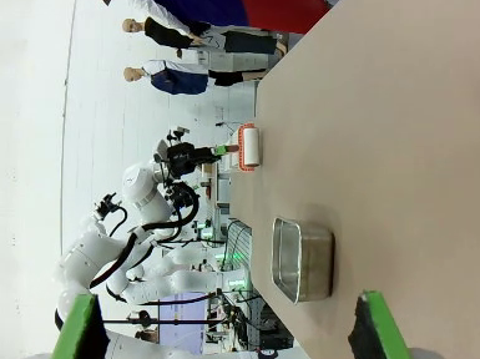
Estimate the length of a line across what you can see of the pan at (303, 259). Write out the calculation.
Actual span ≈ 12.3 cm
Opposite edges: (303, 221), (303, 302)
Span in pixels = 302 - 221 = 81 px
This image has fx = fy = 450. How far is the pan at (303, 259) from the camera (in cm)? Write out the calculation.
Distance from the camera = focal length · actual span / span in pixels = 450 · 12.3 / 81 = 68.3 cm
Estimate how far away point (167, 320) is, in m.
2.785
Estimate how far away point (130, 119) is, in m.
4.602
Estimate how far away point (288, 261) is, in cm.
82.0
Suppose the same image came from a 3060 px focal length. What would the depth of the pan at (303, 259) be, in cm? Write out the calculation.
Distance from the camera = focal length · actual span / span in pixels = 3060 · 12.3 / 81 = 464.7 cm
